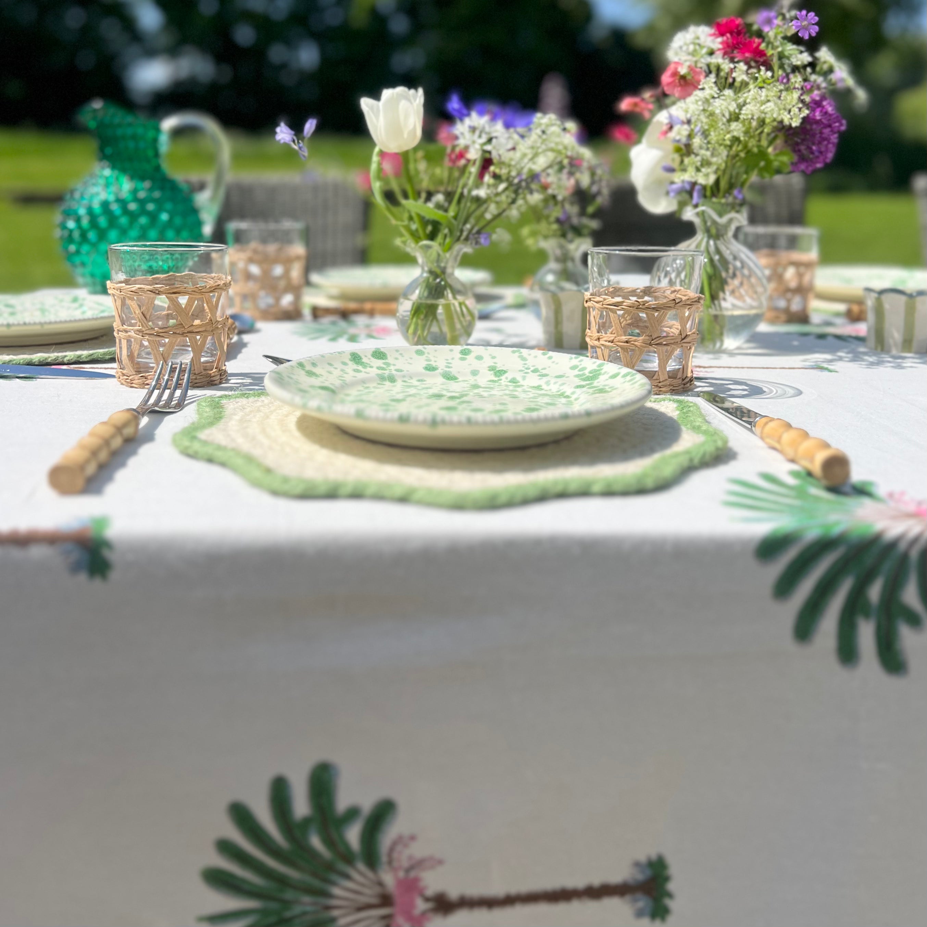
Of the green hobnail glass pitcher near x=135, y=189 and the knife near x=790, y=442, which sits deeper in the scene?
Looks like the green hobnail glass pitcher.
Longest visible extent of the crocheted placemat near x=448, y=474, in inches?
Maybe 14.2 inches.
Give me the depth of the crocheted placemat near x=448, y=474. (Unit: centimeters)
Estimated at 104.8 centimeters.
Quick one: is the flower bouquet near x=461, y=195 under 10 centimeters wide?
No
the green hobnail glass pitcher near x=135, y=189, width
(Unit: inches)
About 7.8 inches, judging by the image.
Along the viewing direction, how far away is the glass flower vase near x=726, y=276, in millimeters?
That's 1538 millimeters.
